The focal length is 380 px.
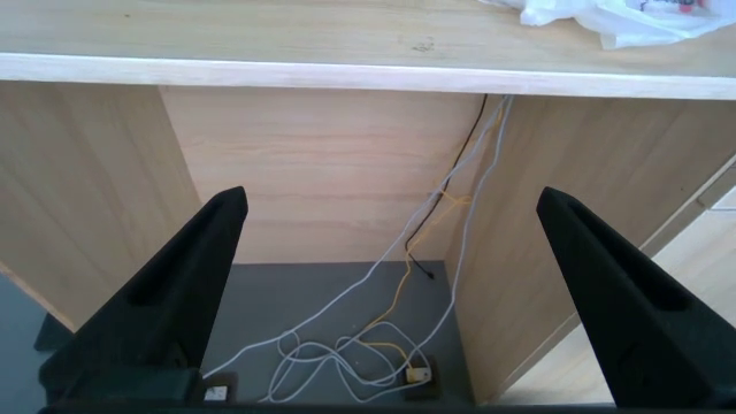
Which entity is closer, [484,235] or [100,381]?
[100,381]

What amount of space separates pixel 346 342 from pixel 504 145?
2.308 ft

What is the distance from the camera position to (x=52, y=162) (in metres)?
0.512

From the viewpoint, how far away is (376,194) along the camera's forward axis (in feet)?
3.532

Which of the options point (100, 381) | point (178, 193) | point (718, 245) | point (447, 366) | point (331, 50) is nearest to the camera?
point (100, 381)

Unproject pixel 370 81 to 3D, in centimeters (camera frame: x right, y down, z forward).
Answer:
(0.1, -7.9, 23.1)

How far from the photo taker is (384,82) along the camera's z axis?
23.3 centimetres

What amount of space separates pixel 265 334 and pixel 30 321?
0.665 m

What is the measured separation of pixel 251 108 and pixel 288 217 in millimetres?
369

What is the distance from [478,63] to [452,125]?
69.5 cm

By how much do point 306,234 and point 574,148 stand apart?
2.543 ft

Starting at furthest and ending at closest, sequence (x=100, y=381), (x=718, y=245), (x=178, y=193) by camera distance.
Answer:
1. (x=178, y=193)
2. (x=718, y=245)
3. (x=100, y=381)

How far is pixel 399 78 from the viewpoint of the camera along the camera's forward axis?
9.20 inches

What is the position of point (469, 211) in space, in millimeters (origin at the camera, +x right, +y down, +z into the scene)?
(284, -4, 1084)

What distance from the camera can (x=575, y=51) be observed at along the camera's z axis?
27.6cm

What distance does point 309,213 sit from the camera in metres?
1.115

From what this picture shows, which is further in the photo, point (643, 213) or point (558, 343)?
point (558, 343)

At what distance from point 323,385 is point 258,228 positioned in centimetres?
48.5

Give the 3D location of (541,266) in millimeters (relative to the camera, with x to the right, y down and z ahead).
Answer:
(332, 104, 743)

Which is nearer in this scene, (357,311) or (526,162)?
(526,162)

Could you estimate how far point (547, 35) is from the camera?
29.5cm

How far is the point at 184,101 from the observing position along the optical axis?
829mm

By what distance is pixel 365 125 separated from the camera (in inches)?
35.61
